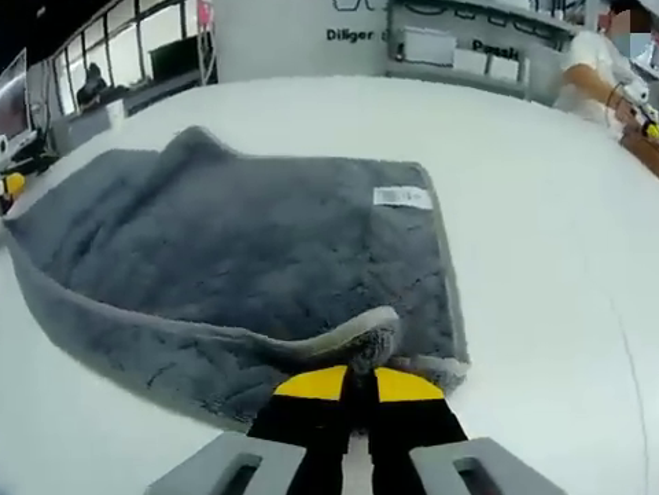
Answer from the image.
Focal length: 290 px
Question: What distance separates point (396,120) from the camera?
Answer: About 0.458 metres

Question: The white table @ (581,292) and point (510,315): distance?
Answer: About 0.076 metres

Question: How far into the scene is the white table @ (581,292), counting from the camera?
Answer: About 0.155 metres

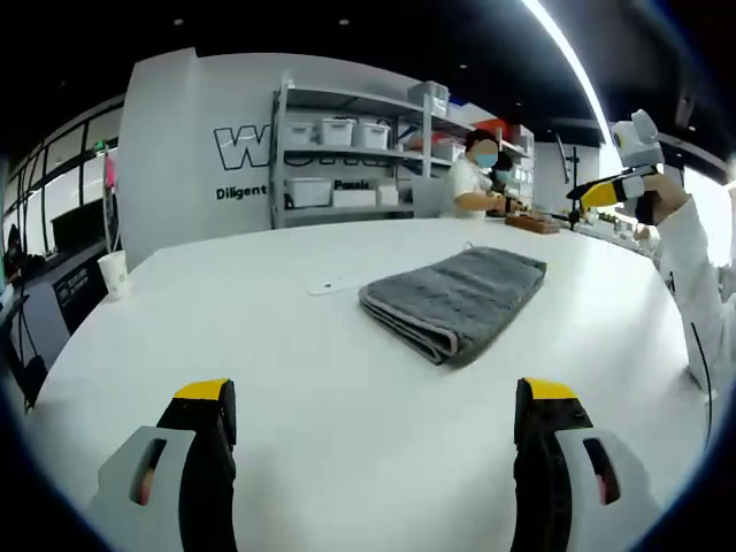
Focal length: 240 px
Question: What distance separates the white table @ (288,357) from the camera?
Answer: About 0.214 metres

Question: Point (354,289) and the small white tag @ (328,285): distance?
Answer: About 0.044 metres

Question: How far into the scene is the grey towel @ (461,299), counting from the camera?
Answer: About 0.280 metres

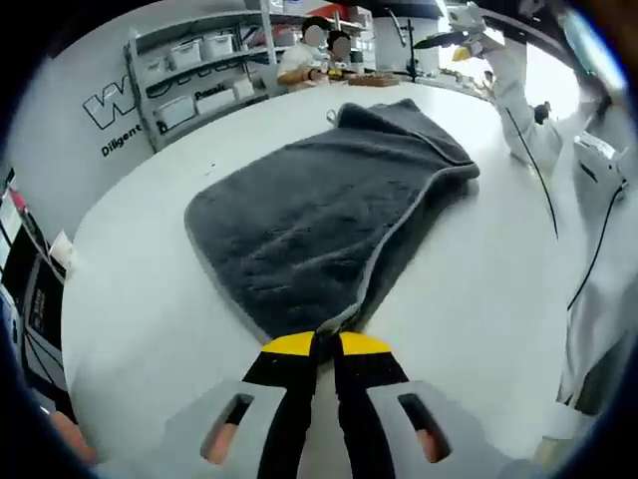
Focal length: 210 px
Question: What distance separates the gray towel @ (329,199) from the camera?
Answer: About 0.228 metres

Question: The gray towel @ (329,199) and point (373,160): distance?
Answer: About 0.110 metres

Question: How far into the scene is point (373,160), counting from the camera?
Answer: About 0.283 metres

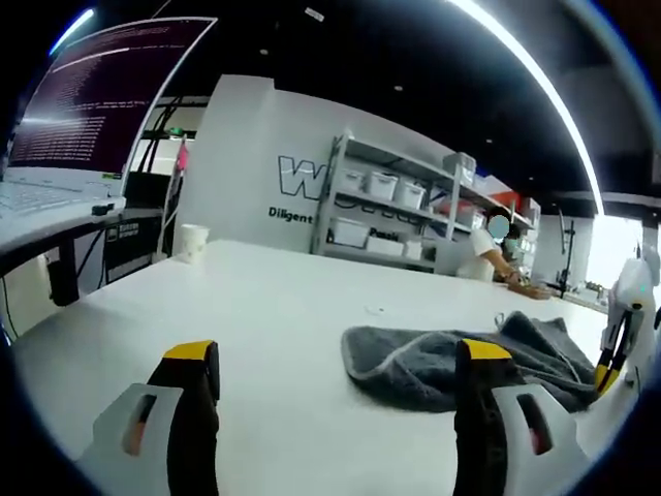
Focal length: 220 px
Question: What distance separates the white table @ (269,310) from the camera?
Answer: About 0.315 metres

Question: Point (156,207) and the white table @ (269,310): distance?
Answer: About 2.521 metres

Question: How far into the scene is point (242,258), counting from the camera?
Answer: About 0.617 metres

